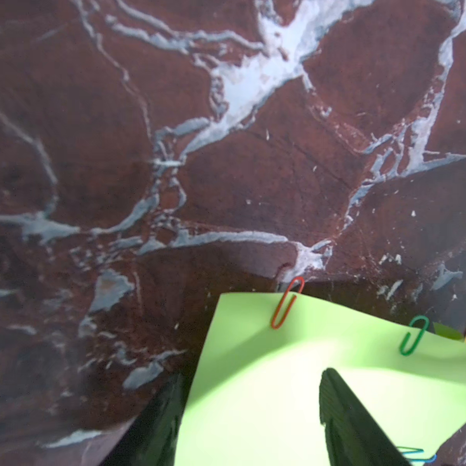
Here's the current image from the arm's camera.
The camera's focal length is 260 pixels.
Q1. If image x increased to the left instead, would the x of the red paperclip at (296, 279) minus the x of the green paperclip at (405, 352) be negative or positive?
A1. positive

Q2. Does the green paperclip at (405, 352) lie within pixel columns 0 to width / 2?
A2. no

